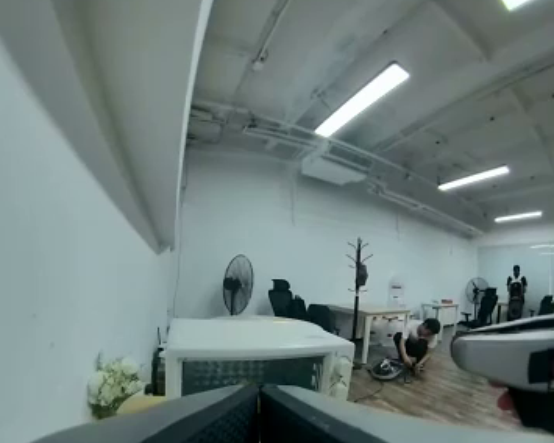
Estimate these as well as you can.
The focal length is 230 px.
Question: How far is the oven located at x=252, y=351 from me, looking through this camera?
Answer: The range from the camera to the oven located at x=252, y=351 is 0.40 m.

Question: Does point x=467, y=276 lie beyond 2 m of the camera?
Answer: Yes

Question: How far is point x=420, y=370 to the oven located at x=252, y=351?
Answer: Measured point to point, point x=420, y=370 and the oven located at x=252, y=351 are 3.35 m apart.

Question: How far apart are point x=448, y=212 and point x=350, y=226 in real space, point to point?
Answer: In the real scene, point x=448, y=212 and point x=350, y=226 are separated by 2.74 m, point to point.

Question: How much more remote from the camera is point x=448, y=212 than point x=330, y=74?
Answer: The camera's distance to point x=448, y=212 is greater than its distance to point x=330, y=74 by 2.58 m.

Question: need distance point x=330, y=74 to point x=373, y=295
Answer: The vector from point x=330, y=74 to point x=373, y=295 has a length of 3.55 m.

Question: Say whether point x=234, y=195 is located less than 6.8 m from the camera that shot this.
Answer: Yes

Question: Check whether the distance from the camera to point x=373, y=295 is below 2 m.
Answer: No

